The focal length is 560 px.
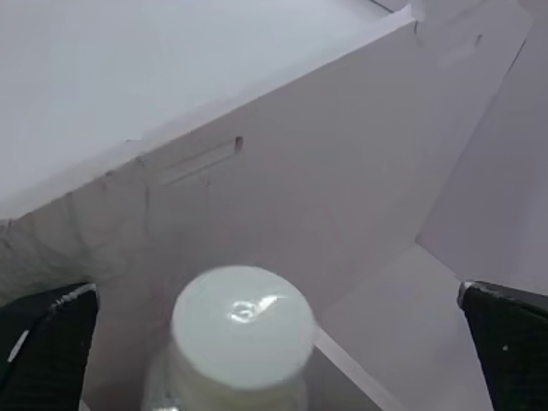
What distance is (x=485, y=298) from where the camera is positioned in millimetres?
98

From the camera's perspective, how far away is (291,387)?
85mm

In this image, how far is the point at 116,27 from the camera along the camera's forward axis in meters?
0.138

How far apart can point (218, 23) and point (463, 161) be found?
123mm

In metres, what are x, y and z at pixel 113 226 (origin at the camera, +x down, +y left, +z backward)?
(0.004, 0.029, -0.098)

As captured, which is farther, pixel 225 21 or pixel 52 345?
pixel 225 21

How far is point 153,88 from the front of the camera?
120mm

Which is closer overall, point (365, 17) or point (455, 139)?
point (365, 17)

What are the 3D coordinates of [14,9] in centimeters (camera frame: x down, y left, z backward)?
(-4.9, 6.5, -13.7)

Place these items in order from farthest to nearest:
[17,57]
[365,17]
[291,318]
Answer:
1. [365,17]
2. [17,57]
3. [291,318]

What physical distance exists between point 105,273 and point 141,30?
0.219 ft

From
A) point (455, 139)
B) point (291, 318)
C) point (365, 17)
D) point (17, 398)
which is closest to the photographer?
point (17, 398)

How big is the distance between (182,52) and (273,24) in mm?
30

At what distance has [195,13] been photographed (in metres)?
0.150

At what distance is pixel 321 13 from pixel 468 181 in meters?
0.104

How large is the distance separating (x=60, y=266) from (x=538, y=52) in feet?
0.548

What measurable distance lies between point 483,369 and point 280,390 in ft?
0.127

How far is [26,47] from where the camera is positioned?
0.125 meters

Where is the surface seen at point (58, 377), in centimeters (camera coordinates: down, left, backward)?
(2.5, 3.2, -7.8)

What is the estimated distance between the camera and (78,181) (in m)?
0.087

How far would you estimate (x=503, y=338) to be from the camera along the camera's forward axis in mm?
91

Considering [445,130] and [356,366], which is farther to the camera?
[445,130]

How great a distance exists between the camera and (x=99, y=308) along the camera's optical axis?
10.7 centimetres
